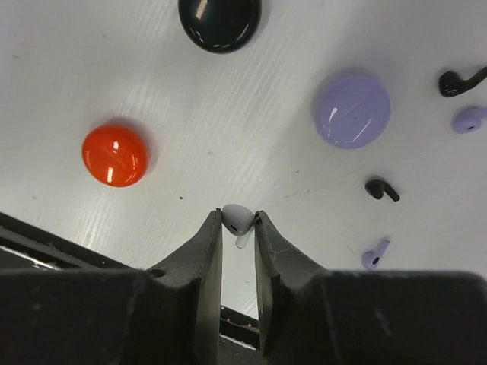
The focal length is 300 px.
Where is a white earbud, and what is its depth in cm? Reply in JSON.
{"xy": [237, 218], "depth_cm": 13.7}
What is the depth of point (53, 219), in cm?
27.0
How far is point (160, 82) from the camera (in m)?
0.206
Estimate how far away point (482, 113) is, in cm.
20.1
